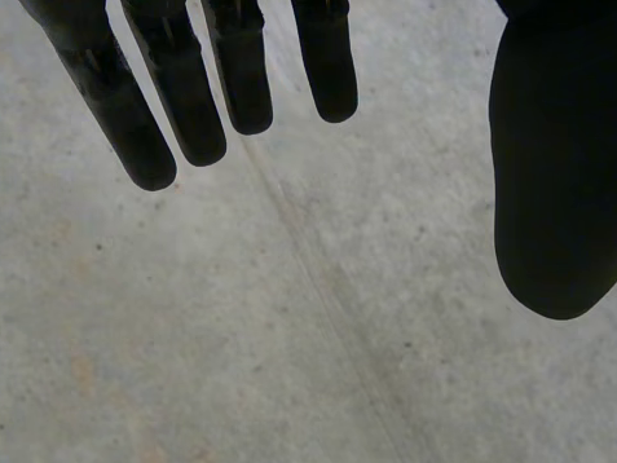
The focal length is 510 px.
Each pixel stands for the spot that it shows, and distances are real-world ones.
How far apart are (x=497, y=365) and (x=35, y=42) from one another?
0.89m

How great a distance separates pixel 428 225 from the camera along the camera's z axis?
0.81 meters

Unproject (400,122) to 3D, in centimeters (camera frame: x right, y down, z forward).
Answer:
(15.8, -18.8, 87.2)

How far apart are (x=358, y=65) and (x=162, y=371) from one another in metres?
0.60

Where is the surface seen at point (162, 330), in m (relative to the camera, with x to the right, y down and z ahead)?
(-0.203, 0.138, 0.707)

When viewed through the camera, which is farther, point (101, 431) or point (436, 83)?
point (436, 83)

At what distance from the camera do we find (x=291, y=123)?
0.84 m

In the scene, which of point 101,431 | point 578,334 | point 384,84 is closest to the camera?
point 101,431

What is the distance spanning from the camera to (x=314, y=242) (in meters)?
0.78

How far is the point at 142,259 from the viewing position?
0.74 m

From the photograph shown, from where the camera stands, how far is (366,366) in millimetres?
719

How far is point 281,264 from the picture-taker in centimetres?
75.8

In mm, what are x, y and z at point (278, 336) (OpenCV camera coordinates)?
(-42, 150, 720)

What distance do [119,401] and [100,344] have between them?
0.08 m

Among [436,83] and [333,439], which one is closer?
[333,439]

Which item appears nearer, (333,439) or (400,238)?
(333,439)

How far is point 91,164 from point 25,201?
106 millimetres

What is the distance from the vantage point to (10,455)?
0.64m

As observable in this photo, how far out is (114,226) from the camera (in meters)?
0.75

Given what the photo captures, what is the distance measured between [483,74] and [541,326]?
46.9 cm

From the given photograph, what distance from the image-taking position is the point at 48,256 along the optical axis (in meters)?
0.72

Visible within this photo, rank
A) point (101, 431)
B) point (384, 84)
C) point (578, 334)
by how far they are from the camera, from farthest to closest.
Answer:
point (384, 84), point (578, 334), point (101, 431)

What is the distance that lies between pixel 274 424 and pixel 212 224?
30.2 cm
